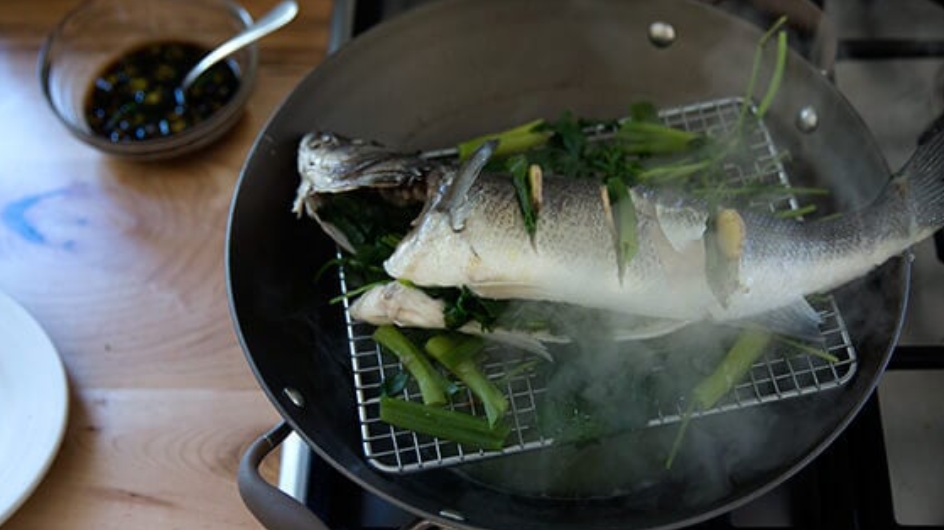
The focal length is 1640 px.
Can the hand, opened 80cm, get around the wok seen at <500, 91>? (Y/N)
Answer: Y
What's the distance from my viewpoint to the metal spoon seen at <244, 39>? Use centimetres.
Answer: 89.4cm
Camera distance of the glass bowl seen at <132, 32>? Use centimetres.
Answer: 93.6cm
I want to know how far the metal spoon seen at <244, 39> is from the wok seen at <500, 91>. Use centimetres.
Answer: 14.3cm
